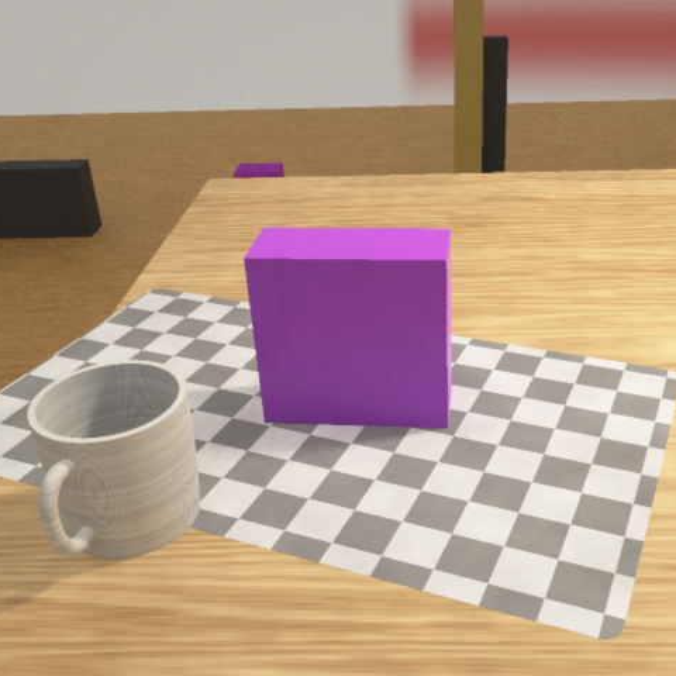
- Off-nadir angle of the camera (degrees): 62 deg
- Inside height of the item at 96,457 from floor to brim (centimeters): 8 centimeters
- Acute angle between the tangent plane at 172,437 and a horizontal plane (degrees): 89 deg
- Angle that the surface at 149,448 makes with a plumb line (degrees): 1 deg
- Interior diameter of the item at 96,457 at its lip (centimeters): 8 centimeters
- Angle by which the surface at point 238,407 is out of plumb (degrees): 90 deg
